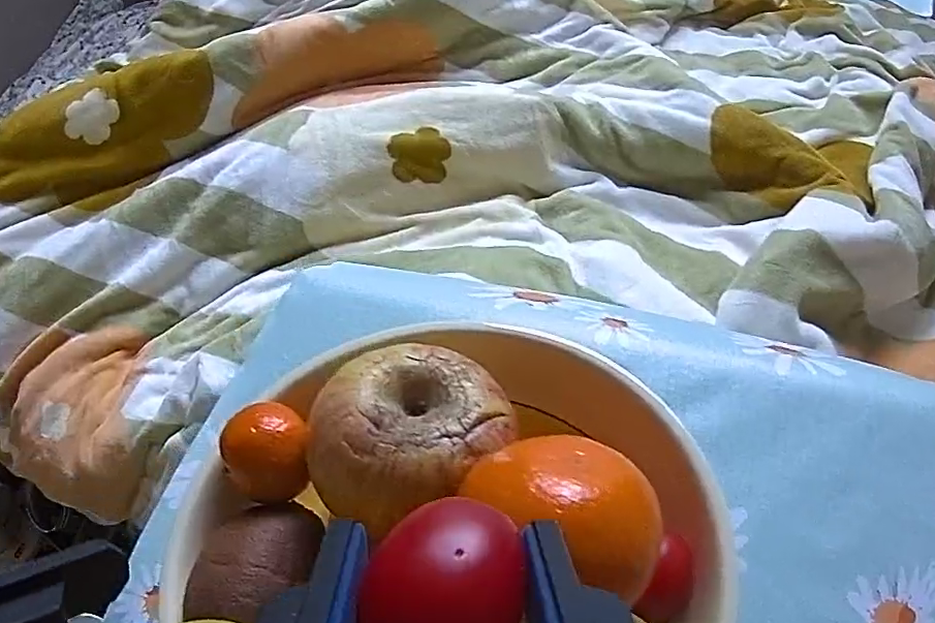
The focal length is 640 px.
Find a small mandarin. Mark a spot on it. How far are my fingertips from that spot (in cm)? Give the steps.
Where the fingertips would meet: pixel (443, 557), depth ≈ 12.9 cm
Small mandarin: pixel (262, 449), depth ≈ 21.9 cm
Forward = object depth - fingertip depth = 21.9 - 12.9 = 9.0 cm
Right of the fingertips ≈ -6.3 cm
Down from the fingertips ≈ -1.2 cm
Total distance = √(forward² + right² + down²) = √(9.0² + (-6.3)² + (-1.2)²) = 11.1 cm
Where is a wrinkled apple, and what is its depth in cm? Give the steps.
Location: (409, 435)
Opposite edges: (311, 481), (489, 374)
Apparent size = √((489 - 311)² + (481 - 374)²) = 208 px
True size ≈ 6.8 cm
Distance from the camera = focal length × true size / apparent size = 640 × 6.8 / 208 = 20.9 cm
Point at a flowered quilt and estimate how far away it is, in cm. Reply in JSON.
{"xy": [539, 141], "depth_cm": 60.3}
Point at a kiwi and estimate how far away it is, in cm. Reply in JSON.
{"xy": [252, 565], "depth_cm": 20.2}
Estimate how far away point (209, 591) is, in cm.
19.8
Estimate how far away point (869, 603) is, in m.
0.193
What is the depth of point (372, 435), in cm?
19.2
